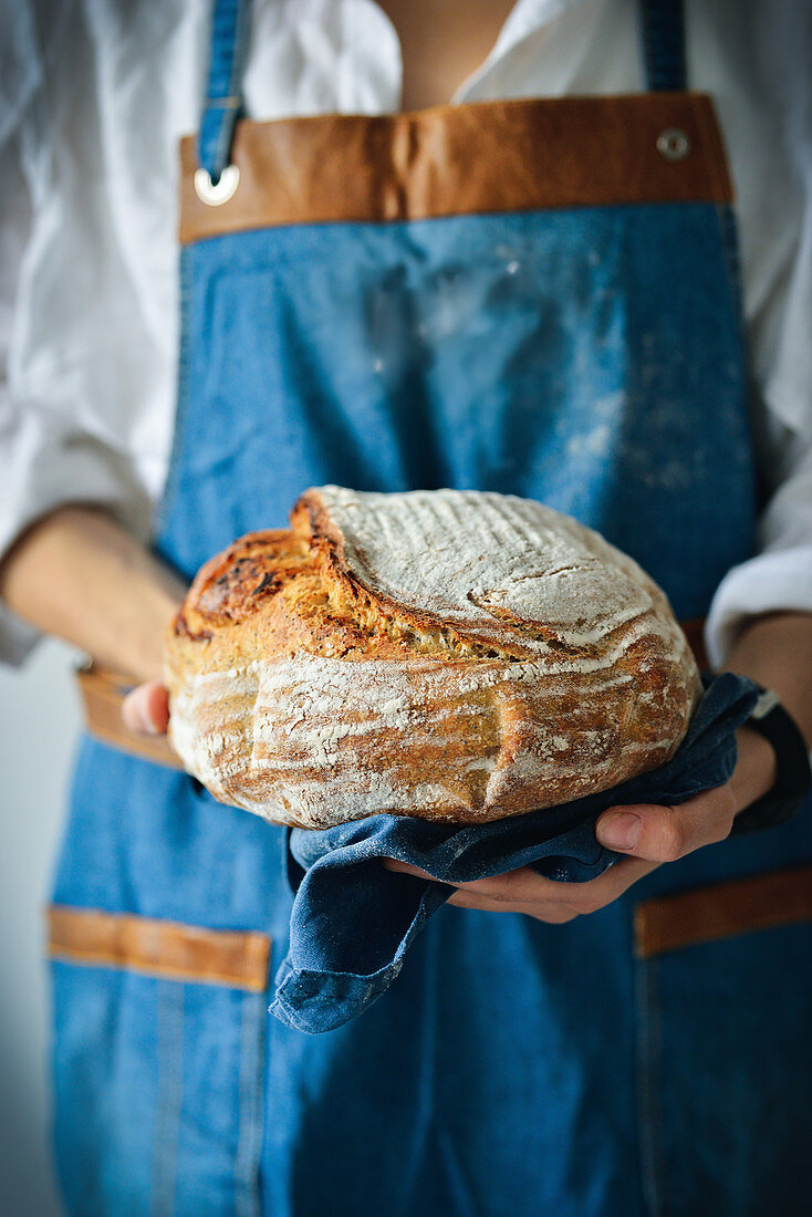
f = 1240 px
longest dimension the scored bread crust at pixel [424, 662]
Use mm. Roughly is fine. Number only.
241
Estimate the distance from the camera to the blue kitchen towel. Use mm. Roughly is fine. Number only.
575
